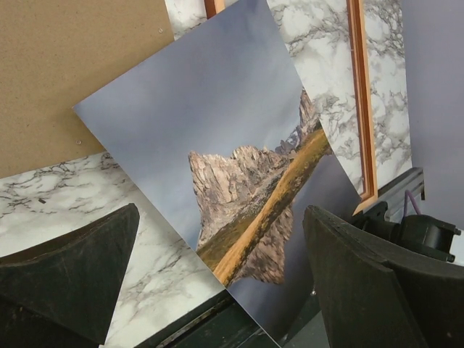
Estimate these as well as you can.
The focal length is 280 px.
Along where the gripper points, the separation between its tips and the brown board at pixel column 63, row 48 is 15.9 cm.
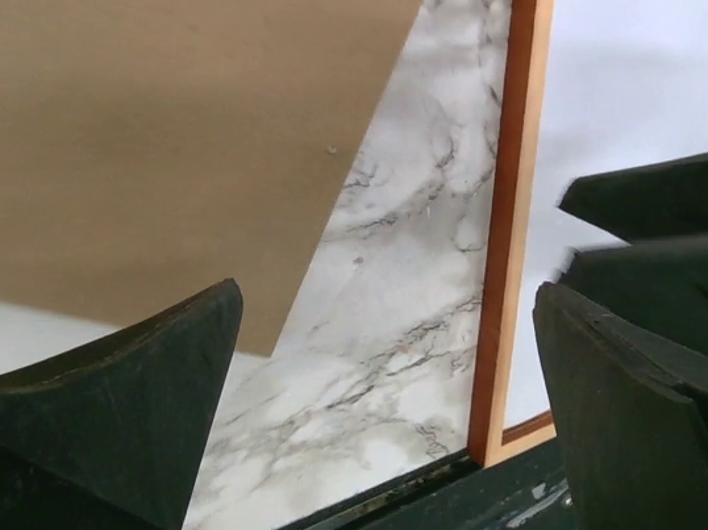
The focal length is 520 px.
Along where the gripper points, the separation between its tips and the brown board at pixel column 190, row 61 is 10.1 cm.
